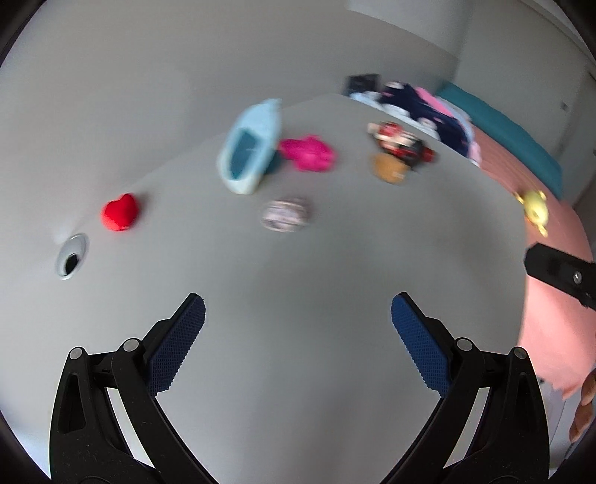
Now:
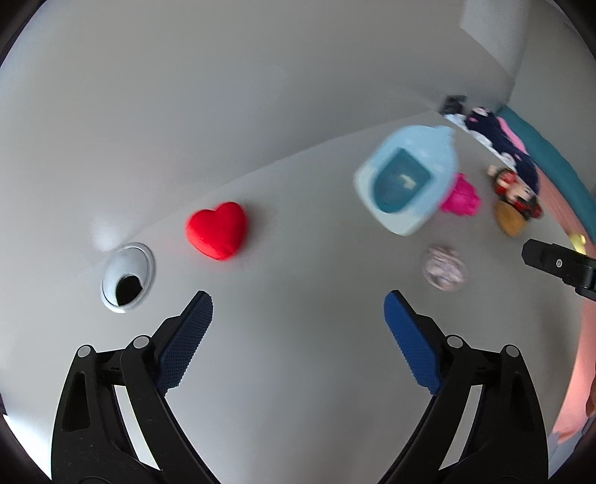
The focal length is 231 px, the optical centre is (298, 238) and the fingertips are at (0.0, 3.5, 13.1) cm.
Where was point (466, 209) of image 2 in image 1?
[316, 163]
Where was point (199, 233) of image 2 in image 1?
[108, 217]
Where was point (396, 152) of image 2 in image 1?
[242, 131]
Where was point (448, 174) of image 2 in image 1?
[273, 135]
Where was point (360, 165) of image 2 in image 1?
[220, 149]
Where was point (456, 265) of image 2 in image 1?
[293, 209]
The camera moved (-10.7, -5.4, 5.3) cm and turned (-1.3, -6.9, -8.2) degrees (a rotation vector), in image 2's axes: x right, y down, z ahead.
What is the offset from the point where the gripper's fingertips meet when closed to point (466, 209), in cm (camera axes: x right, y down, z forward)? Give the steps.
Match in image 1: (316, 163)
Lens distortion: too large to triangulate
Depth ≈ 18.9 cm
Right of the camera ≈ 17.1 cm
Down from the camera ≈ -3.0 cm
Offset = (right, down, depth) - fingertips = (17.1, -3.0, 18.9) - (0.0, 3.5, 13.1) = (17.1, -6.5, 5.8) cm
Would the fingertips close on that exact spot? no
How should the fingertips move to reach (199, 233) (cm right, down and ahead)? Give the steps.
Match in image 1: (108, 217)
Lens distortion: too large to triangulate
Depth ≈ 15.5 cm
Right of the camera ≈ -7.1 cm
Down from the camera ≈ -0.4 cm
Offset = (right, down, depth) - fingertips = (-7.1, -0.4, 15.5) - (0.0, 3.5, 13.1) = (-7.1, -3.9, 2.4) cm
Would the fingertips close on that exact spot? no
